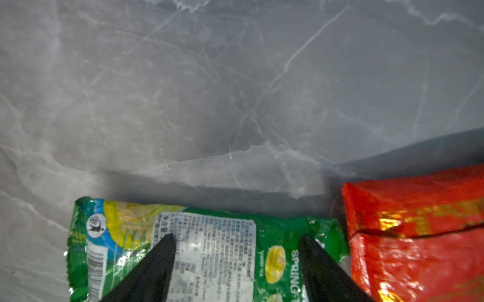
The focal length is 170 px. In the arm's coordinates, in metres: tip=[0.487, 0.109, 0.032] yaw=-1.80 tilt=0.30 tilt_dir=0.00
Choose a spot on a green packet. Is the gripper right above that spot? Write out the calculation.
Green packet: pixel (237, 256)
Going straight down, the gripper lands at: (237, 244)
Error right in the image ≈ 0.000 m
Error up in the image ≈ -0.002 m
Image right, in the arm's axes = (cos(yaw), sin(yaw)) = (cos(-1.80), sin(-1.80)) = (-0.227, -0.974)
Image up, in the arm's axes = (-sin(yaw), cos(yaw)) = (0.974, -0.227)
Move = error right × image right + error up × image up = 0.000 × (-0.227, -0.974) + (-0.002) × (0.974, -0.227) = (-0.002, 0.000) m
New position = tip + move = (0.487, 0.109) + (-0.002, 0.000) = (0.485, 0.109) m
Distance to move = √((-0.002)² + 0.000²) = 0.002 m
Lined up (within 0.02 m)? 0.002 < 0.02, so yes
